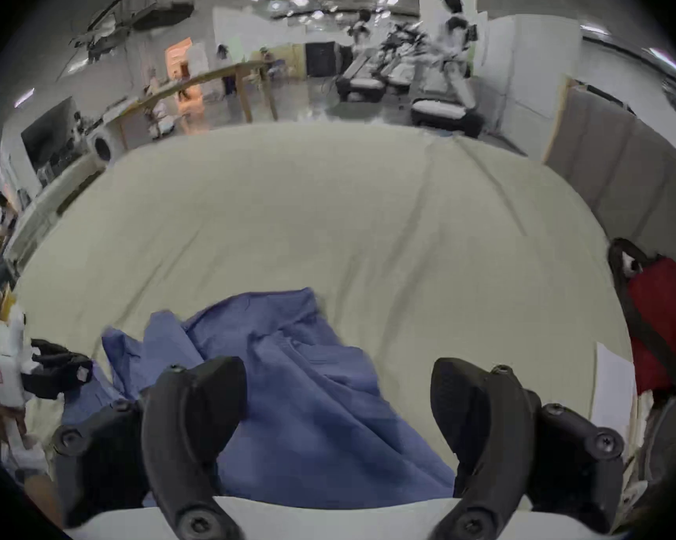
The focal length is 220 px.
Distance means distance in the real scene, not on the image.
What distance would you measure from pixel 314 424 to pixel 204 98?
7.814m

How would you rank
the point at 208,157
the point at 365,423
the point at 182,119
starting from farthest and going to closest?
the point at 182,119, the point at 208,157, the point at 365,423

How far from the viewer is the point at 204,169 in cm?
45.0

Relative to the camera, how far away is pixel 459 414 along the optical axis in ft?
0.234

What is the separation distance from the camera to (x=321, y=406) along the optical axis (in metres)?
0.160

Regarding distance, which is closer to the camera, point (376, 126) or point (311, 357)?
point (311, 357)

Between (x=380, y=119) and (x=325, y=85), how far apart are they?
3.487m

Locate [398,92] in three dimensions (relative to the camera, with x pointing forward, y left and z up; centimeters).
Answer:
(319.6, -113.6, 330.8)

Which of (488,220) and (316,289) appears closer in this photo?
(316,289)

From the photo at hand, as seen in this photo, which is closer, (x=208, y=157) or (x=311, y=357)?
(x=311, y=357)

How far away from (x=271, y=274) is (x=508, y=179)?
55.1 centimetres

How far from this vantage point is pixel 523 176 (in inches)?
16.51

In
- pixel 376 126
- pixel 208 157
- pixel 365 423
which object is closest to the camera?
pixel 365 423

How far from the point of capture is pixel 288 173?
40.0cm

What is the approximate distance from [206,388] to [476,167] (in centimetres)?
59.9

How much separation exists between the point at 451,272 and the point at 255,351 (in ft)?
0.755

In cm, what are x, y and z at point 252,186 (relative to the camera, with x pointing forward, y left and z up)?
(37.8, 16.0, 15.5)

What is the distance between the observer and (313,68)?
16.669 feet

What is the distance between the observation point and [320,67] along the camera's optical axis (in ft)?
16.525

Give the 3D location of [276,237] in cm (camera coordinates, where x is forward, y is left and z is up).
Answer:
(28.8, 8.2, 4.3)

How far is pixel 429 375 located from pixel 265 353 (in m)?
0.148

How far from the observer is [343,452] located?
136 mm

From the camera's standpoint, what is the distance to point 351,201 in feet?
1.096
